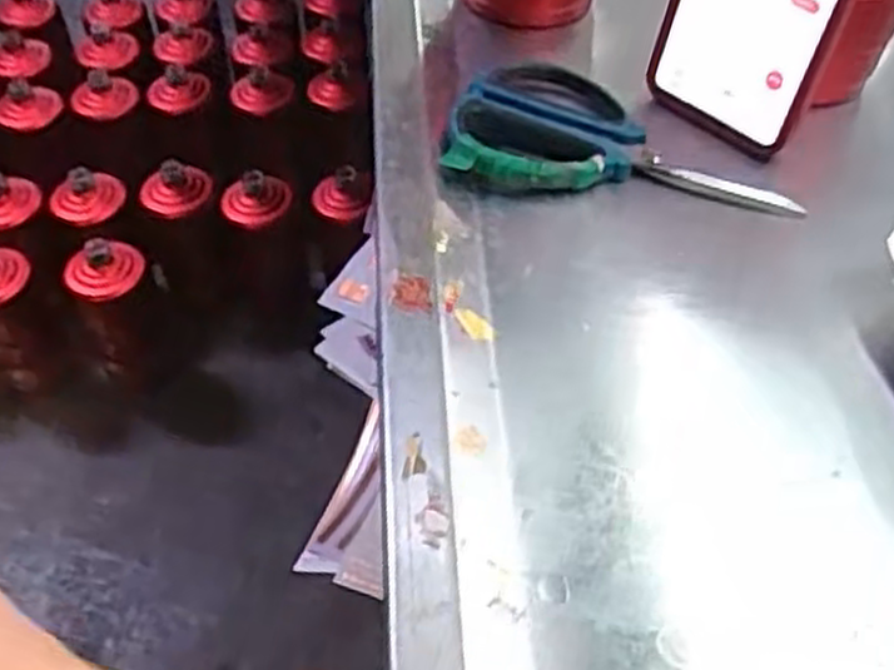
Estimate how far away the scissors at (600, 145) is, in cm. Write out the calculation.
Edge pixels: (443, 170), (789, 197)
True span across the line of sight ≈ 16.5 cm
Span in pixels = sqrt((789 - 443)^2 + (197 - 170)^2) = 347 px
Focal length ≈ 990 px
Distance = focal length * true span / span in pixels = 990 * 16.5 / 347 = 47.1 cm
